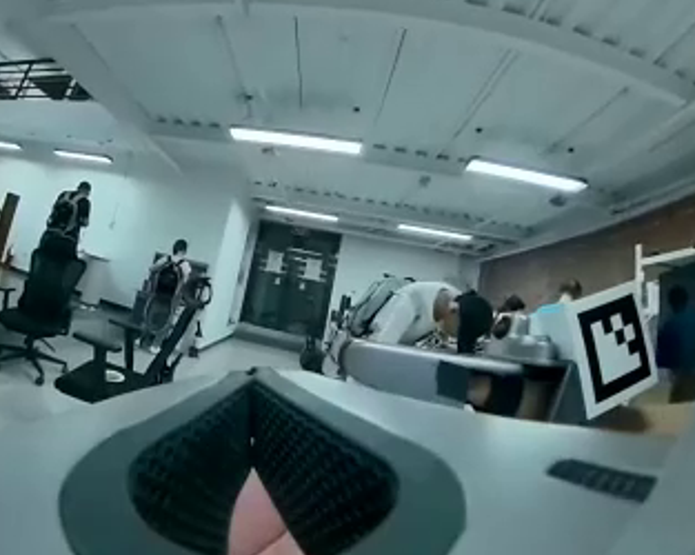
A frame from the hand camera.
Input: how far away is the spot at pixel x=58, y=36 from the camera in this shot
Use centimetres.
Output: Somewhere near 148.5 cm.
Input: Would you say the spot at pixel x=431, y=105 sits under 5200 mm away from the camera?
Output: Yes
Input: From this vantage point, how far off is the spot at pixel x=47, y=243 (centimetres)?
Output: About 211.5 cm.
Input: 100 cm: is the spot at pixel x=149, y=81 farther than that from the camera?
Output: Yes
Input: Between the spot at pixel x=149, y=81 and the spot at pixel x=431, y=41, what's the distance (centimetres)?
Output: They're about 252.4 cm apart.
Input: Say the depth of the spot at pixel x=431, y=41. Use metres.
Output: 1.913 m, roughly.
